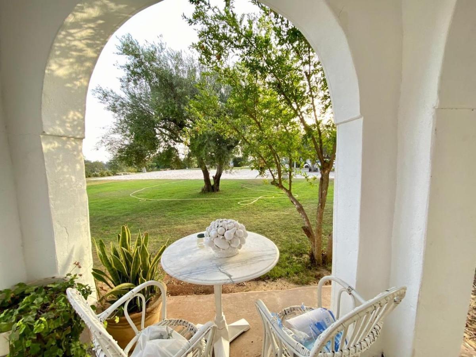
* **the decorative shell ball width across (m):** 0.2
